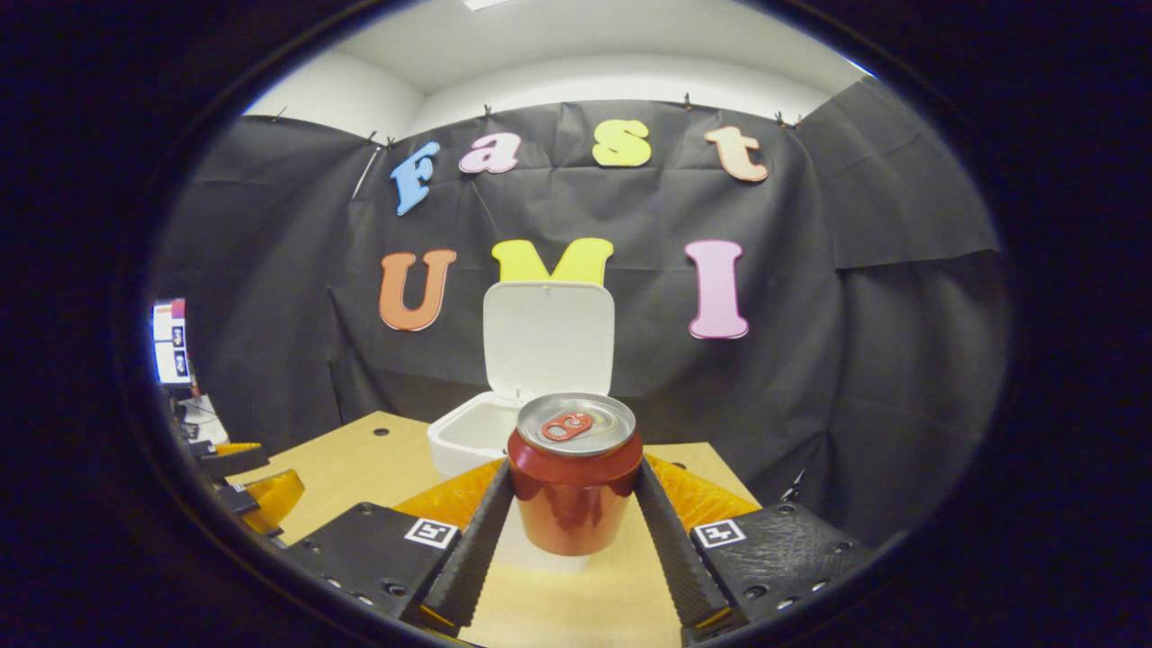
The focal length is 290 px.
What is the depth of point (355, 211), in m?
0.83
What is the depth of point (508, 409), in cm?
41.1
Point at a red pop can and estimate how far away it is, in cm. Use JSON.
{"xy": [573, 442], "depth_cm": 10.8}
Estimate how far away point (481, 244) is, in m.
0.81
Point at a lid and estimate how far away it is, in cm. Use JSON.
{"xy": [550, 318], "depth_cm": 41.2}
